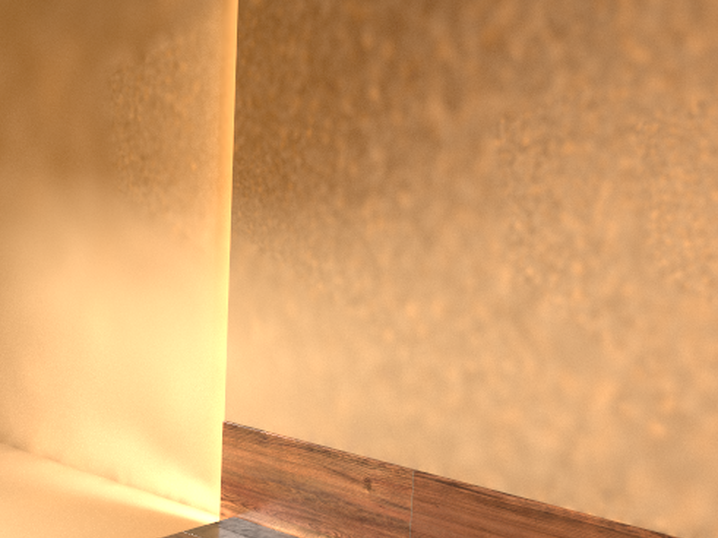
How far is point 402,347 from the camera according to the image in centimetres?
384

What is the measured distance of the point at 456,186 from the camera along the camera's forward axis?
368cm

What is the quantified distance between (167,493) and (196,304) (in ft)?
2.33

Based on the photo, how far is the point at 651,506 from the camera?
3.35 m

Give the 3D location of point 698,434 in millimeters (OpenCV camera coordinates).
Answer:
(856, 419, 3258)

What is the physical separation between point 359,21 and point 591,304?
44.0 inches

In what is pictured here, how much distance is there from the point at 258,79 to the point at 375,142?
0.52 meters

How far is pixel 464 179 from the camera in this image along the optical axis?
3664 millimetres

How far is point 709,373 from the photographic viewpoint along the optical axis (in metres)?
3.23

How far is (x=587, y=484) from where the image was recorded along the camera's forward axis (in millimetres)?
3466

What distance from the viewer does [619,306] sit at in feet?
11.1

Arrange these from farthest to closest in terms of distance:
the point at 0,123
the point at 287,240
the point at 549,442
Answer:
the point at 0,123 > the point at 287,240 > the point at 549,442

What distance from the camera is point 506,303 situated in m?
3.60

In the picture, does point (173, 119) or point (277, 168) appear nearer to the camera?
point (277, 168)

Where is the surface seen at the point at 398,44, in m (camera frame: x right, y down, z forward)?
(0.11, -0.65, 3.78)

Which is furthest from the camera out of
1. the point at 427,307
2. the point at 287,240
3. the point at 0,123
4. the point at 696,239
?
the point at 0,123

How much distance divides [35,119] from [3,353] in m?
0.95

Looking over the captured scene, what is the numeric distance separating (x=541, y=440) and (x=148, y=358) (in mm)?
1666

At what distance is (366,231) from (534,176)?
1.98ft

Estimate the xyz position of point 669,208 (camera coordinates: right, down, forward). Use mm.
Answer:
(779, -151, 3276)

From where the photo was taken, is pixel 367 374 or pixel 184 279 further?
pixel 184 279

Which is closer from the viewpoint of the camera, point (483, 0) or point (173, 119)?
point (483, 0)

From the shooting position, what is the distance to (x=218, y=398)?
4.43 m
